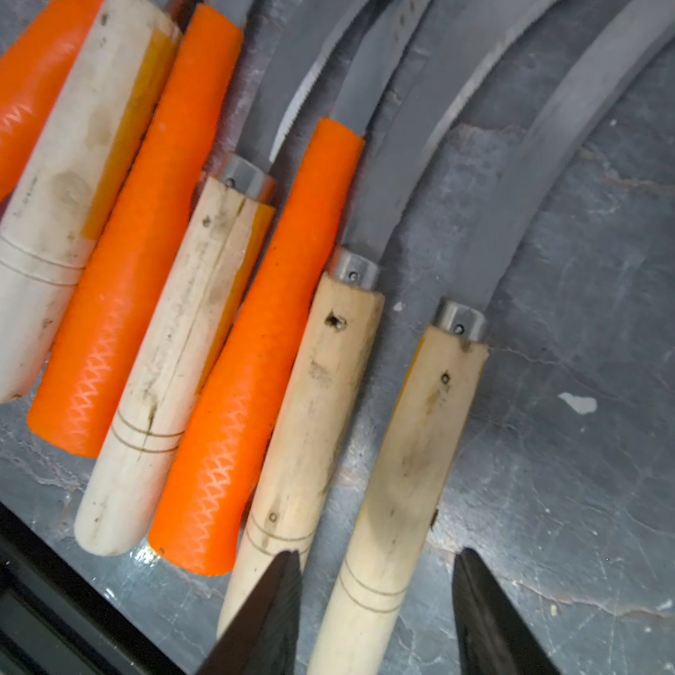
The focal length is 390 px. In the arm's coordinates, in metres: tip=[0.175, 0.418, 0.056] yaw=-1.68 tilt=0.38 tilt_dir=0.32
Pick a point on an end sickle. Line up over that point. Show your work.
End sickle: at (402, 472)
Spot straight below the gripper: (391, 520)
Offset right in the image ~ 0.004 m
Offset up in the image ~ 0.013 m
Image right, in the arm's axes = (cos(yaw), sin(yaw)) = (cos(-1.68), sin(-1.68)) = (-0.109, -0.994)
Image up, in the arm's axes = (-sin(yaw), cos(yaw)) = (0.994, -0.109)
Move = offset right * image right + offset up * image up = 0.004 * (-0.109, -0.994) + 0.013 * (0.994, -0.109) = (0.012, -0.005) m
Goal = tip + move = (0.175, 0.418) + (0.012, -0.005) = (0.187, 0.413) m
Distance to move = sqrt(0.012**2 + (-0.005)**2) = 0.013 m
Lined up already (within 0.02 m)? 0.013 < 0.02, so yes
